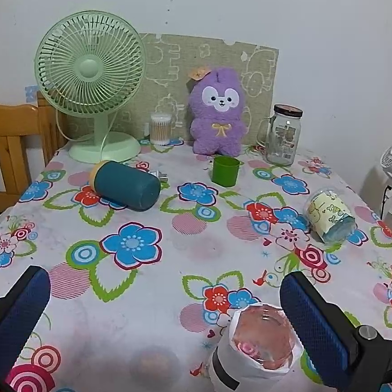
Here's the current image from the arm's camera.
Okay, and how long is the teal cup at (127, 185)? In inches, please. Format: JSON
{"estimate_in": 4.9}
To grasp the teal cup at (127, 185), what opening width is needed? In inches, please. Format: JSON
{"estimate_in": 2.7}
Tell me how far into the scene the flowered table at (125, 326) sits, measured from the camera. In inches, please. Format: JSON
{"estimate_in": 10.3}
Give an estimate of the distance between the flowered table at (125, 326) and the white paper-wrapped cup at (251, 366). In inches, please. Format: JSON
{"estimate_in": 5.8}
